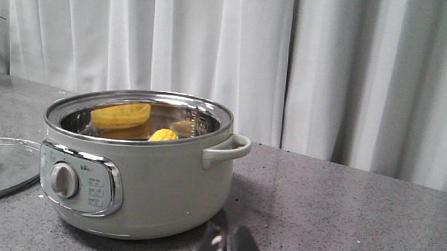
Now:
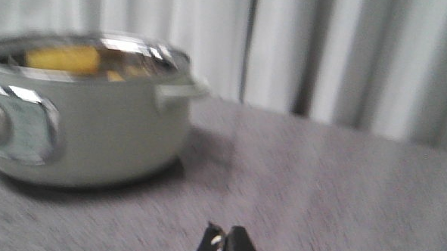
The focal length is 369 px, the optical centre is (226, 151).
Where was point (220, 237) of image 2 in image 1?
on the gripper
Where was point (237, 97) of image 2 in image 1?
[276, 145]
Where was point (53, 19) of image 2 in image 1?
[107, 69]
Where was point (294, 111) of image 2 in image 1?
[333, 160]
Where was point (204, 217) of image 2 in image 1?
out of view
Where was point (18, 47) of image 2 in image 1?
[83, 106]
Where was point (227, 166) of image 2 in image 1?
[268, 219]
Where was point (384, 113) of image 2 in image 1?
[425, 164]
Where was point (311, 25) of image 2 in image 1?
[350, 78]
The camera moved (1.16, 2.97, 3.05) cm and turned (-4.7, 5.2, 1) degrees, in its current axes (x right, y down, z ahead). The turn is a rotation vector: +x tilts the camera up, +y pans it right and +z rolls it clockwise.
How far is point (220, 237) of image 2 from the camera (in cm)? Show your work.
Same point in image 1: it moves with the camera, so can't triangulate
Depth by eye ≈ 10.4 cm
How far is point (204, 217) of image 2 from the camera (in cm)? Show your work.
Same point in image 1: out of view, so can't triangulate
Depth by eye ≈ 38.9 cm
